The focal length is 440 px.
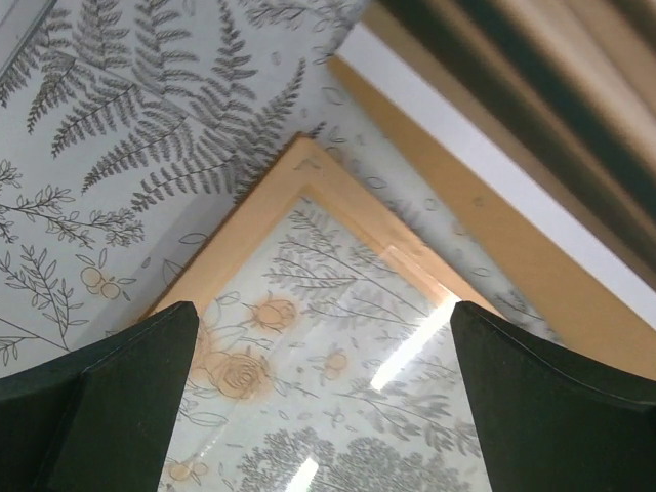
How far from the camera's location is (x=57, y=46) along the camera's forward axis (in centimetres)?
17.5

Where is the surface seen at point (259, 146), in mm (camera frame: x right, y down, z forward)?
(-31, -45, 200)

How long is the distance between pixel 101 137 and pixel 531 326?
0.24 m

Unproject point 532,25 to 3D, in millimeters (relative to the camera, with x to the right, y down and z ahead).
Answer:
(95, -103, 203)

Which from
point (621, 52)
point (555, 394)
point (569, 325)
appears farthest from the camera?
point (569, 325)

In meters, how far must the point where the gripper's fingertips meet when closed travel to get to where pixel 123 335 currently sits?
0.07

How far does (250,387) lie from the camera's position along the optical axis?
0.23 metres

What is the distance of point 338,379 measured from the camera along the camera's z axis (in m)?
0.24

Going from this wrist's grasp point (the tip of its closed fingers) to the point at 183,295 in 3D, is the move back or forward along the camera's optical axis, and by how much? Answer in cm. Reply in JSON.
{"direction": "forward", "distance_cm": 4.3}

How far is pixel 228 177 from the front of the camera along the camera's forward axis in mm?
201

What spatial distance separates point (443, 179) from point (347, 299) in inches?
3.03

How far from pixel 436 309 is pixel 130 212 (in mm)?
161

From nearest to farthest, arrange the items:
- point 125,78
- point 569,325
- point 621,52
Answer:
1. point 125,78
2. point 621,52
3. point 569,325

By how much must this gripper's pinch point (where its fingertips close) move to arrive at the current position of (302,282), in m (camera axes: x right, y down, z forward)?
(-0.012, -0.002, 0.072)

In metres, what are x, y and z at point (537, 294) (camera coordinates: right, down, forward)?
(0.118, 0.027, 0.244)

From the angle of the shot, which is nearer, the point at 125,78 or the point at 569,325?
the point at 125,78

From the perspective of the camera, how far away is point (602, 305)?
255 mm

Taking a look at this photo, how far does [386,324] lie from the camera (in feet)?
0.78

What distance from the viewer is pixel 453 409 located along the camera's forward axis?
261 mm

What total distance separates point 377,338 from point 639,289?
160 millimetres

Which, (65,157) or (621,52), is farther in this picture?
(621,52)

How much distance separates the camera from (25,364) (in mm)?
207

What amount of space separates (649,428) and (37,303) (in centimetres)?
22.6

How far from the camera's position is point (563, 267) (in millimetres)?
242

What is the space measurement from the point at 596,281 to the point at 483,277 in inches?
2.75

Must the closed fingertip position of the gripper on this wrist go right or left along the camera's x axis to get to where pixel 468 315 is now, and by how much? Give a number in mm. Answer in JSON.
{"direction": "right", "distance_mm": 43}

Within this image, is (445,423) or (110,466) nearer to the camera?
(110,466)
